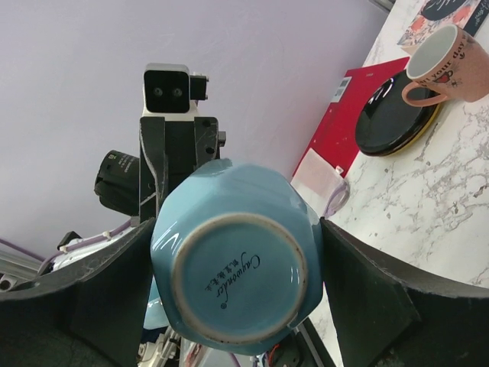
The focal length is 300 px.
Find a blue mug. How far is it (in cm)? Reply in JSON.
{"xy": [237, 242], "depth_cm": 10.1}
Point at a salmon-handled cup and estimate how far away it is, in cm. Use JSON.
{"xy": [448, 64], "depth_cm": 33.5}
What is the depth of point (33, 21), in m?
0.660
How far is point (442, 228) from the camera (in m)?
0.346
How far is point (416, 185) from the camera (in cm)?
40.9
